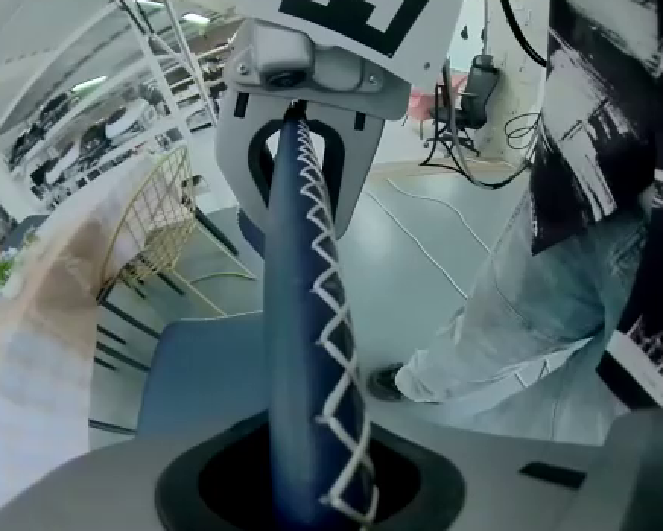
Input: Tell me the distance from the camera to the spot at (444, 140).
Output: approximately 2.71 metres
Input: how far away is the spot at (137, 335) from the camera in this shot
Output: approximately 1.06 metres
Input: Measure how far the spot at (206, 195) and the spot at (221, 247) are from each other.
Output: approximately 1.12 metres
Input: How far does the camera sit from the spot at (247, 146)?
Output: approximately 0.13 metres
